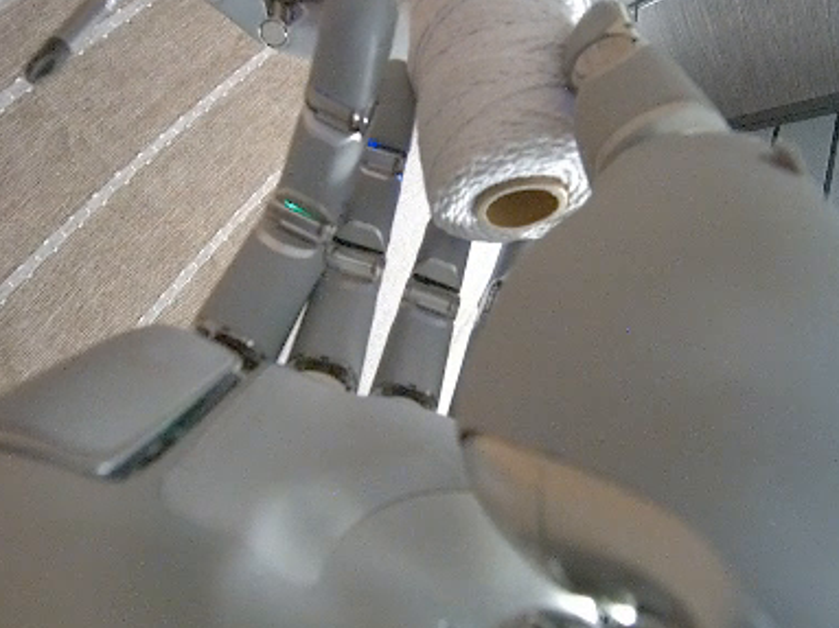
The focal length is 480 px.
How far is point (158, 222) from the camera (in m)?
0.52
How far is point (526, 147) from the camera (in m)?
0.11
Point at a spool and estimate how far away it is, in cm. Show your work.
Pixel: (496, 49)
Endpoints: (408, 55), (570, 55)
Apparent span = 570 - 408 = 162 px
Actual span ≈ 4.1 cm
Depth = focal length · actual span / apparent span = 480 · 4.1 / 162 = 12.1 cm
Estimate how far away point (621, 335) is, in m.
0.06
